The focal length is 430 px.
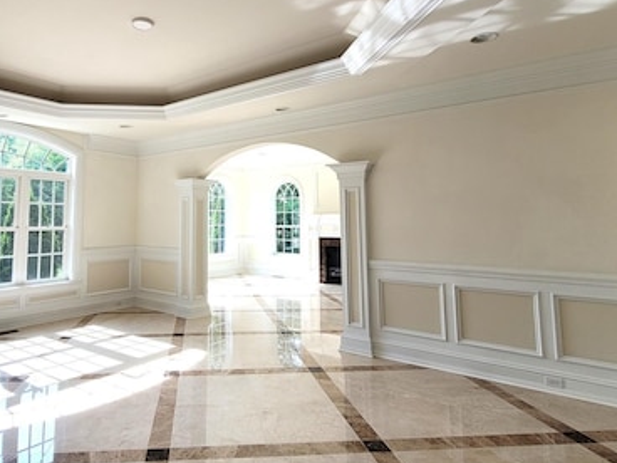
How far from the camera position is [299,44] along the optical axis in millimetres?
3349

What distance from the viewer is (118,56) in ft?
10.9

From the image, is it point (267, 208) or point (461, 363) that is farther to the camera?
point (267, 208)

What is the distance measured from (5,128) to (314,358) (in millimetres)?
4396

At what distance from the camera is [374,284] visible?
4495 mm

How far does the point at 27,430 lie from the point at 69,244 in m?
3.40

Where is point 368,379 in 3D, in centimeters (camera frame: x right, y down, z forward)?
(42, 118, 389)

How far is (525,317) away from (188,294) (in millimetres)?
3787

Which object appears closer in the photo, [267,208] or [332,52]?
[332,52]

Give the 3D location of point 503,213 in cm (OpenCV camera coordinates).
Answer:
(154, -19, 393)

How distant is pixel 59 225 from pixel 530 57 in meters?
5.53

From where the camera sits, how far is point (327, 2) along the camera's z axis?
8.89ft

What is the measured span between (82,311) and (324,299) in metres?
3.72

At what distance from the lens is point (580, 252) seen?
12.2 feet

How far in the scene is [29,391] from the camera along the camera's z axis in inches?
125

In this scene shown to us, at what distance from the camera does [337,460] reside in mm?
2665

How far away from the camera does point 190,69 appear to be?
3752 millimetres

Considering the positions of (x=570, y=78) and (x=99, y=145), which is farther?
(x=99, y=145)

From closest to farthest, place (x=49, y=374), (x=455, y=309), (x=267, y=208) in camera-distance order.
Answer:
1. (x=49, y=374)
2. (x=455, y=309)
3. (x=267, y=208)

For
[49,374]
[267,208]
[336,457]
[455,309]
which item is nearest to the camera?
[336,457]

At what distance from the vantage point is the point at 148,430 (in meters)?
2.78

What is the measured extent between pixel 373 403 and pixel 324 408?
373 millimetres

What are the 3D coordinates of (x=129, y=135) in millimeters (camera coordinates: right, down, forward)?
(-2516, -1354, 5582)
